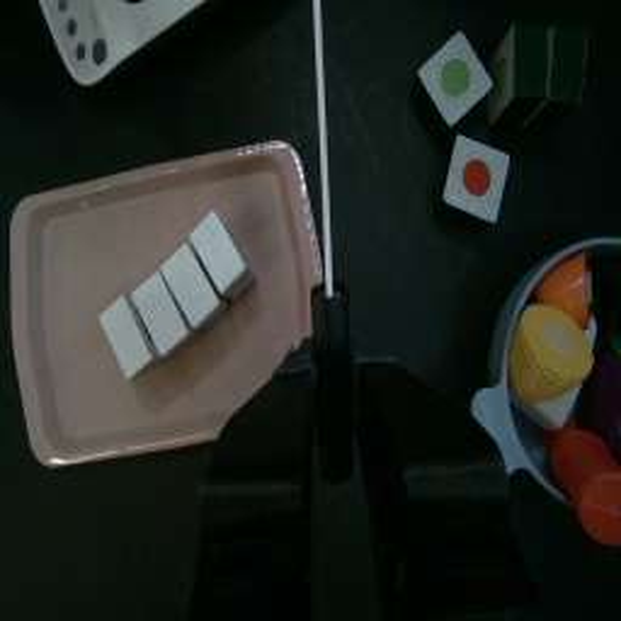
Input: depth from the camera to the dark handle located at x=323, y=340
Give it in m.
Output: 0.116 m
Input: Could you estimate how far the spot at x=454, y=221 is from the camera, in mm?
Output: 262 mm
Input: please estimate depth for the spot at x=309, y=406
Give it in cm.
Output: 9.6 cm
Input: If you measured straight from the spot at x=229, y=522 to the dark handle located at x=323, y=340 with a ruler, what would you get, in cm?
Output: 5.4 cm
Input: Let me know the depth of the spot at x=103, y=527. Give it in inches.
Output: 10.4 in
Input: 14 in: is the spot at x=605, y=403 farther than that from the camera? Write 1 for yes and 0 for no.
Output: 0
